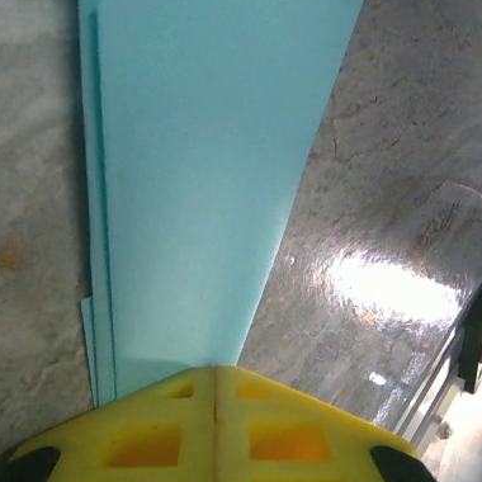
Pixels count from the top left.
> up or down in the picture so the gripper points at the blue paper at pixel (216, 36)
Format: JSON
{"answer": "up"}
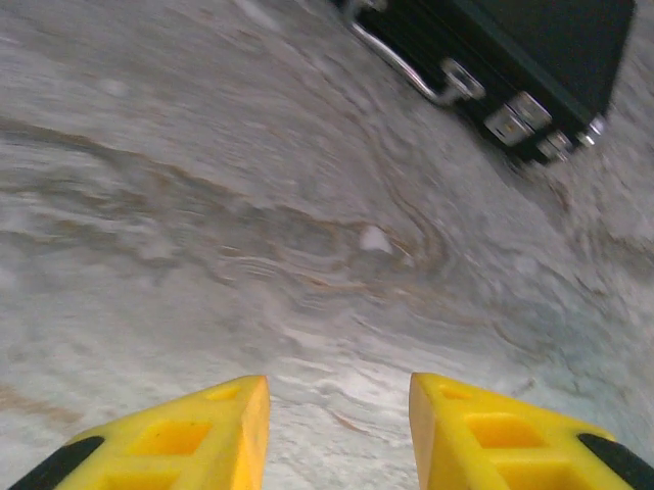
> up or down in the picture so the gripper points at the black case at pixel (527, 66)
Format: JSON
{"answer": "up"}
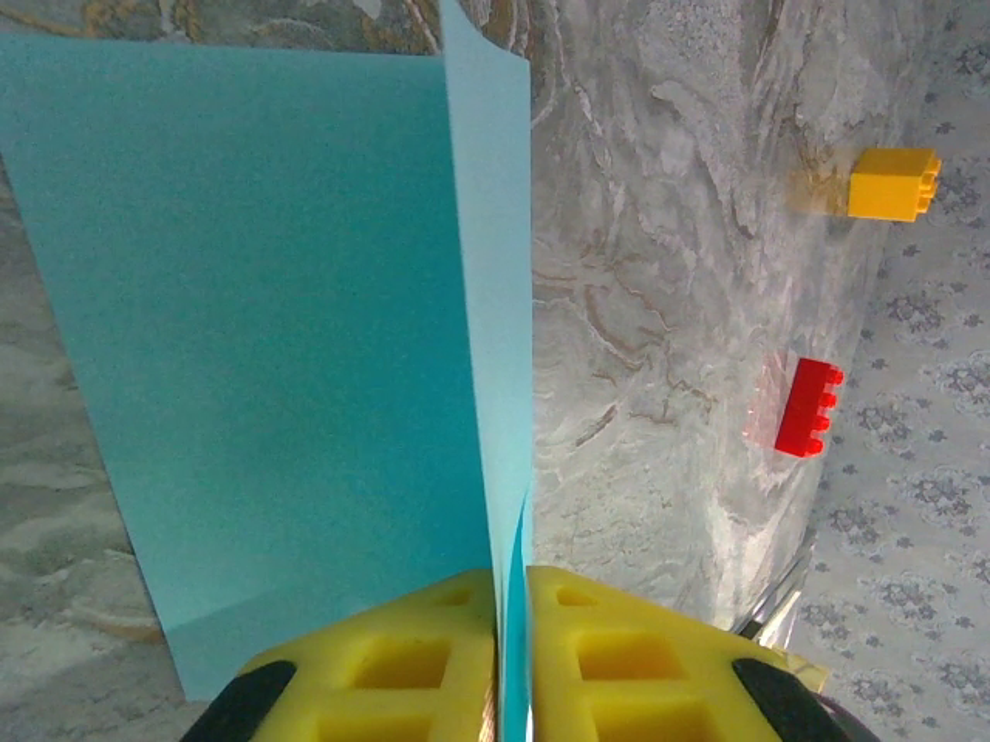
> up or down in the picture so the gripper points at the paper at pixel (252, 223)
Format: JSON
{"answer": "up"}
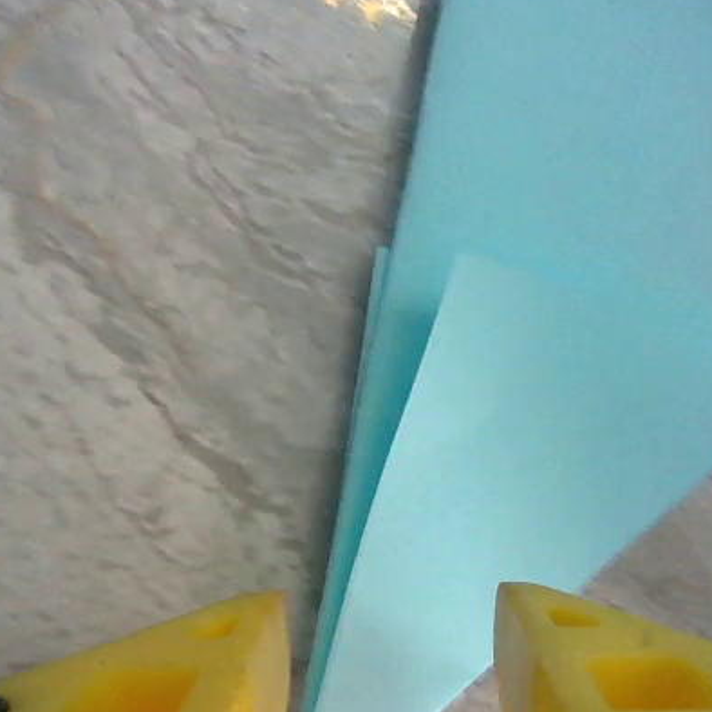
> up or down in the picture so the gripper points at the light blue paper sheet at pixel (633, 178)
Format: JSON
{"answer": "up"}
